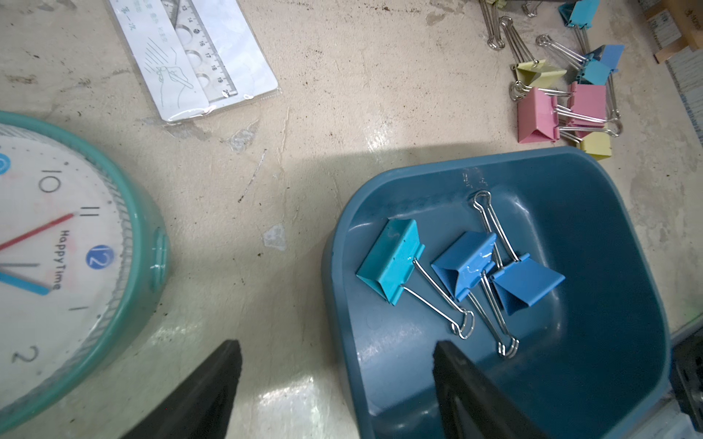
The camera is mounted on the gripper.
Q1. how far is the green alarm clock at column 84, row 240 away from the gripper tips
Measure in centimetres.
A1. 12 cm

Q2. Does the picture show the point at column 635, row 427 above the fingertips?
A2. no

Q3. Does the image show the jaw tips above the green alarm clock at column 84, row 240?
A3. no

